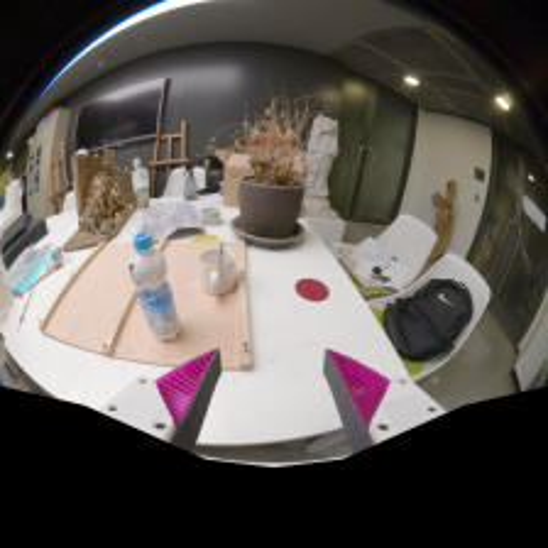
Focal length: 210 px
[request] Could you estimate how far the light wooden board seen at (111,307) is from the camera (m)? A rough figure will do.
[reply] approximately 0.39 m
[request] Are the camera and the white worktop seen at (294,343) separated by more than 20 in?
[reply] no
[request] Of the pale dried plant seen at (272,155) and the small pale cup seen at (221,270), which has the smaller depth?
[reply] the small pale cup
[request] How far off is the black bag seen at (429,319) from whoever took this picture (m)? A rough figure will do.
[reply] approximately 0.70 m
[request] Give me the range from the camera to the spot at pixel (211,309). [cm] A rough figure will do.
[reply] approximately 45 cm
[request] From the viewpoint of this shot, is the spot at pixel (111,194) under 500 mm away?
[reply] no
